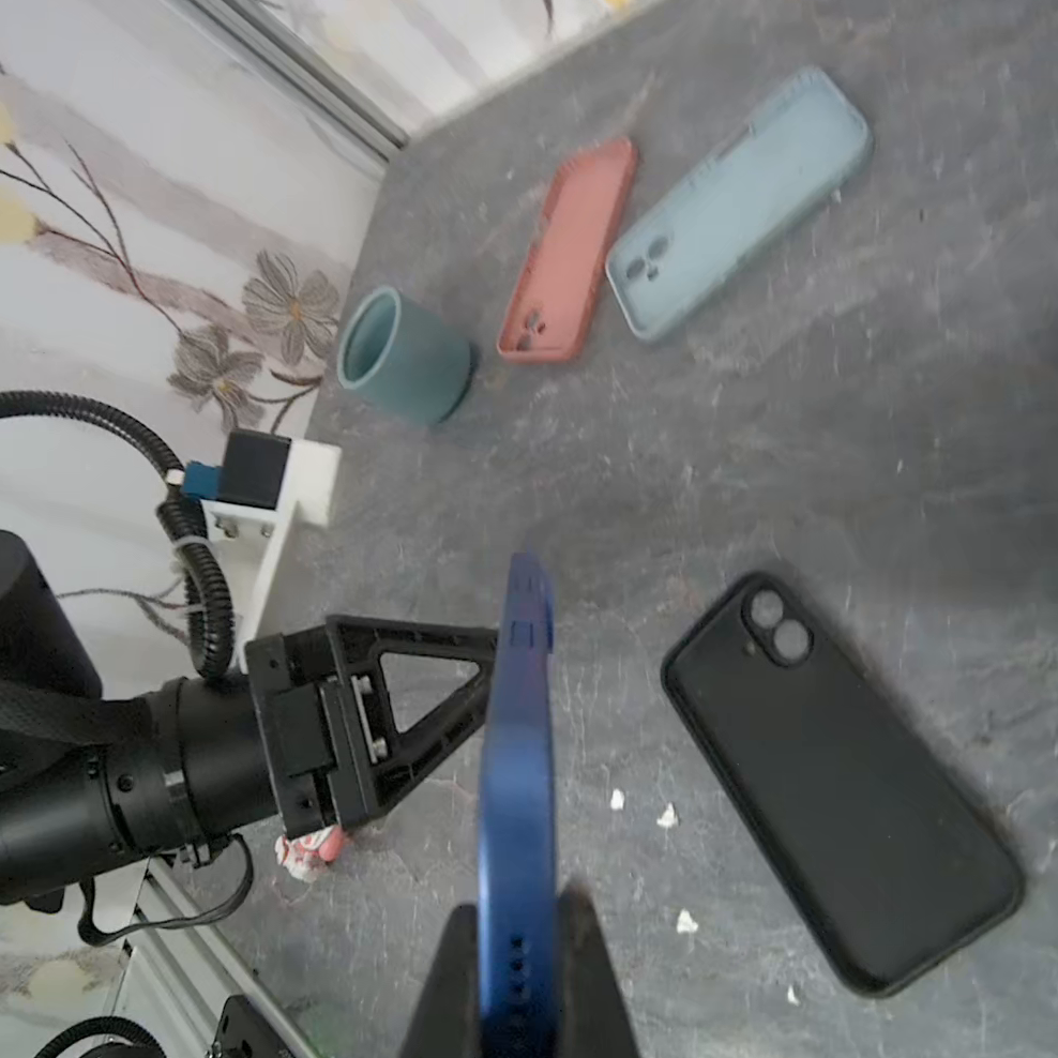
Does the blue-edged phone located at (x=517, y=798) or the teal cup located at (x=403, y=357) sit farther from the camera? Answer in JSON. -> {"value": "teal cup"}
Hey, how wide's the teal cup located at (x=403, y=357) in centimetres? Roughly is fine. Answer in JSON. -> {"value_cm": 10}
Between the teal cup located at (x=403, y=357) and the blue-edged phone located at (x=517, y=798), what's the distance in centimetres? Roughly is fine. Answer in JSON. -> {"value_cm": 46}
What's the camera's distance to the pink case located at (x=545, y=326) in centimetres? Roughly is fine. Answer in JSON. -> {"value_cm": 50}
